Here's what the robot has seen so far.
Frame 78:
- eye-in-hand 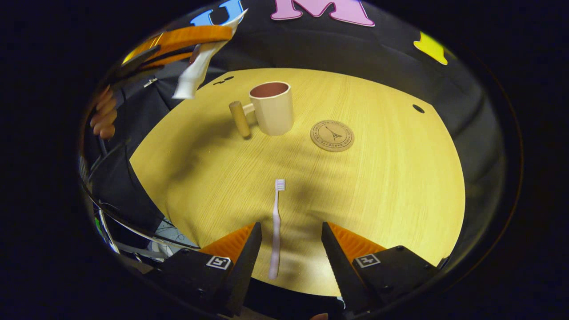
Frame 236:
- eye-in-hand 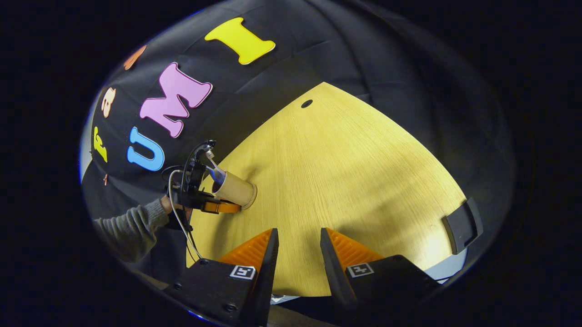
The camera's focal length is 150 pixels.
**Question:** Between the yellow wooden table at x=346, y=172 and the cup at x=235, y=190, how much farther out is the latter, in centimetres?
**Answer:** 11.5 cm

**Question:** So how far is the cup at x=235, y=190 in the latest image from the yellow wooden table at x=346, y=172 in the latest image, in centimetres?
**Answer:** 27.1 cm

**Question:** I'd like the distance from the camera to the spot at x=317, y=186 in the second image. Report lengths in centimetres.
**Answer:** 27.0 cm

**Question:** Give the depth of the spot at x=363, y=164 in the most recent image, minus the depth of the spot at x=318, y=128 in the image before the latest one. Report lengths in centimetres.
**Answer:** -5.9 cm

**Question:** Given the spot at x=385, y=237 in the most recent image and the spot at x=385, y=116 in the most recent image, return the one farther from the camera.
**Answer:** the spot at x=385, y=116 in the most recent image

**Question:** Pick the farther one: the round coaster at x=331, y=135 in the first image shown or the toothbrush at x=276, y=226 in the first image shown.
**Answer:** the round coaster

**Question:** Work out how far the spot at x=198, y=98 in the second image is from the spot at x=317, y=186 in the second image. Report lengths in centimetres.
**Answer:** 63.4 cm

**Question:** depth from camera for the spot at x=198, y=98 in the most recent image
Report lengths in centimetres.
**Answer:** 48.0 cm

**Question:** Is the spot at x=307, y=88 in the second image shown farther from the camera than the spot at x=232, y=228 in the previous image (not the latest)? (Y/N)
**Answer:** Y

